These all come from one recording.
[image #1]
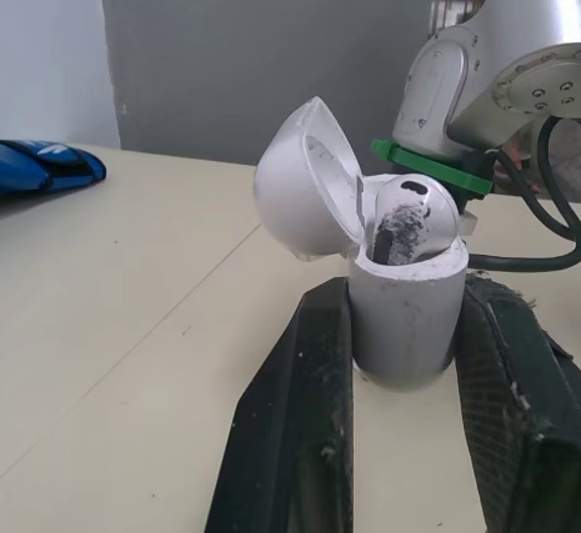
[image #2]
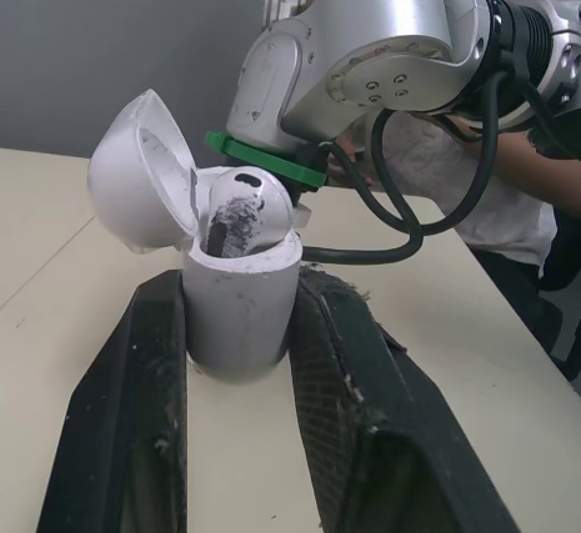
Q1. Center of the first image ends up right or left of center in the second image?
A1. Left.

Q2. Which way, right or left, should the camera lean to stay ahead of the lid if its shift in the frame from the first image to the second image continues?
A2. Left.

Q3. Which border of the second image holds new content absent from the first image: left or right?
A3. Right.

